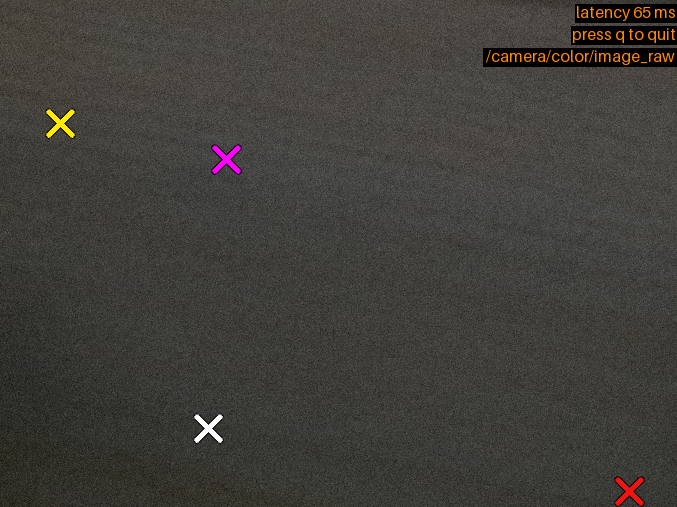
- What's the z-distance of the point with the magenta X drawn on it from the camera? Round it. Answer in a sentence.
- Looking through the camera, the point with the magenta X drawn on it is about 0.11 m away.
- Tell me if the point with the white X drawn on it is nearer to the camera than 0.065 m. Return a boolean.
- False
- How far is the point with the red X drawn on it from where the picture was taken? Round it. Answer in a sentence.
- The point with the red X drawn on it has a depth from the camera of 0.10 m.
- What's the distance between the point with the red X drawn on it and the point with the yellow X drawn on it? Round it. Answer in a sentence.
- Taking depth into account, the point with the red X drawn on it and the point with the yellow X drawn on it are 0.07 m apart.
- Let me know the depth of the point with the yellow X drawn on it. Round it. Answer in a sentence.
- Relative to the camera, the point with the yellow X drawn on it sits at a depth of 0.11 m.
